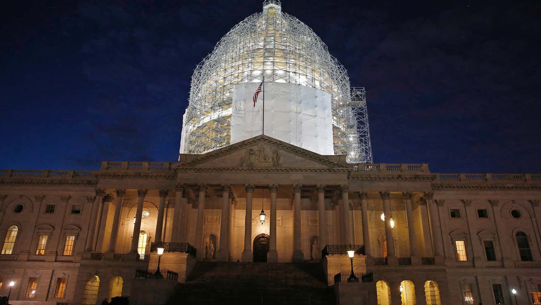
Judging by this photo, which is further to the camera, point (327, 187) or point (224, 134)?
point (224, 134)

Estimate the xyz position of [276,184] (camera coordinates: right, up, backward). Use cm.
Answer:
(58, -310, -3975)

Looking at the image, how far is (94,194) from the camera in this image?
4656 centimetres

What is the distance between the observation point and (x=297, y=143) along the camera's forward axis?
1966 inches

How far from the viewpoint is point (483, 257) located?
43.3 metres

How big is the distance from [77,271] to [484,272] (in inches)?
1679

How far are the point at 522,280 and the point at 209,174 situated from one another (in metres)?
34.1

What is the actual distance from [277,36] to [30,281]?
43992 millimetres

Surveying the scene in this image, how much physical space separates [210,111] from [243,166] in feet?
59.6

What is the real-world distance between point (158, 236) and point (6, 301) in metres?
14.6

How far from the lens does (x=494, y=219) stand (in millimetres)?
44656

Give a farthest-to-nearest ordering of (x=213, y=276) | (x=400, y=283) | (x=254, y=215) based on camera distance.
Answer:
(x=254, y=215) → (x=400, y=283) → (x=213, y=276)

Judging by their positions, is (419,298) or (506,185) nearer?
(419,298)

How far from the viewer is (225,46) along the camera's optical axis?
5994cm

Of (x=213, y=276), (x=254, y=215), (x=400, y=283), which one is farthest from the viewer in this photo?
(x=254, y=215)

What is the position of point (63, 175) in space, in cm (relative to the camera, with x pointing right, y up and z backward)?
(-2440, -264, -4766)

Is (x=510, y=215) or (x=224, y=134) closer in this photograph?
(x=510, y=215)

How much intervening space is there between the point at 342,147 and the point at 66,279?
3783 centimetres

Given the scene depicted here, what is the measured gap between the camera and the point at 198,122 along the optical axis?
56562 millimetres

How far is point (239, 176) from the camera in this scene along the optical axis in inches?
1581

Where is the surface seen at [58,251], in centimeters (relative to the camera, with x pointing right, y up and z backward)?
(-2340, -1087, -4469)

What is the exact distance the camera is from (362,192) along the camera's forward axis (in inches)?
1662

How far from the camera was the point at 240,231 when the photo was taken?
1831 inches
